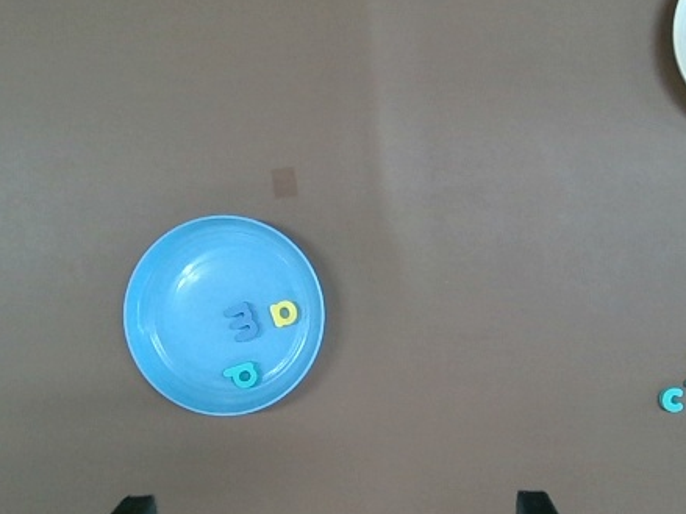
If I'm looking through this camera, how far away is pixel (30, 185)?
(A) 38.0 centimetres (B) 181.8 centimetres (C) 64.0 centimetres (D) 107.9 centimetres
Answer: C
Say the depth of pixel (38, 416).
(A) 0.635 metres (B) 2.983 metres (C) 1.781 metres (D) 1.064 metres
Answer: A
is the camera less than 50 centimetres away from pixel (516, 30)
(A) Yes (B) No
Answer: B
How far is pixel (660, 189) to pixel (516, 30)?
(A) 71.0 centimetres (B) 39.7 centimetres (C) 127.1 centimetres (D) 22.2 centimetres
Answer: D
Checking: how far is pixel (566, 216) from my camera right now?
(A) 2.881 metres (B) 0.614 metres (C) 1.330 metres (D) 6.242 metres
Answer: B
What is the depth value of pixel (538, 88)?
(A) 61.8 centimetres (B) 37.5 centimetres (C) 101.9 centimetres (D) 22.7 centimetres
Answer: A
